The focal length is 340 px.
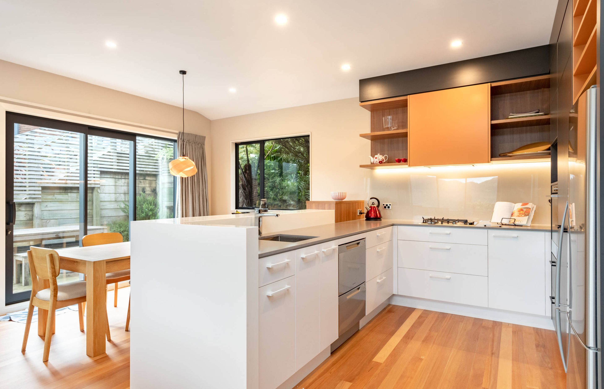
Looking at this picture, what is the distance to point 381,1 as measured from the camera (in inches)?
95.3

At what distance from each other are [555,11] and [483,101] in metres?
0.93

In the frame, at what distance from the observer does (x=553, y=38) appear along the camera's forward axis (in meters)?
2.69

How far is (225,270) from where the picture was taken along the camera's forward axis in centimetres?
165

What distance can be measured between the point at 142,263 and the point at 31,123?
9.66 feet

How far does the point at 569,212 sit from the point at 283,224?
190 centimetres

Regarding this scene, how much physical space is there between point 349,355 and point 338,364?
17 centimetres

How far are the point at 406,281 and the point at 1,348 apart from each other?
11.6 ft

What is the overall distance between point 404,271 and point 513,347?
45.9 inches

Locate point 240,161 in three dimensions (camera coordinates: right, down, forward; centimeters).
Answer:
(-104, -56, 575)

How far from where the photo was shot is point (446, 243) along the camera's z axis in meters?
3.32

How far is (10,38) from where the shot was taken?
2.97 m

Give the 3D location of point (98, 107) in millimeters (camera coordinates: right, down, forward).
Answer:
(-2565, -1094, 4238)

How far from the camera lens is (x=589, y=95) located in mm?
1349

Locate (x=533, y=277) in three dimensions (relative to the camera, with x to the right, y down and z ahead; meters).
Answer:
(2.02, 0.73, 2.94)

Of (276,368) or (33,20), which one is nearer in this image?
(276,368)

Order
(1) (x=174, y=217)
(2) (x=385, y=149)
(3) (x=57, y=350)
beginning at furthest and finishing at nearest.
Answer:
(1) (x=174, y=217), (2) (x=385, y=149), (3) (x=57, y=350)

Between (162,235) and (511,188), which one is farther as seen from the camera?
(511,188)

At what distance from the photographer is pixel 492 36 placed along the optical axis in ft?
9.64

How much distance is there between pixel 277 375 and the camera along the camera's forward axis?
1809 mm

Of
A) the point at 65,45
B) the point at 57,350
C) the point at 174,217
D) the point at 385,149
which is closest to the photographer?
the point at 57,350

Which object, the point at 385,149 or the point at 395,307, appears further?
the point at 385,149

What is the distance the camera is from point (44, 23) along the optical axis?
2.72m
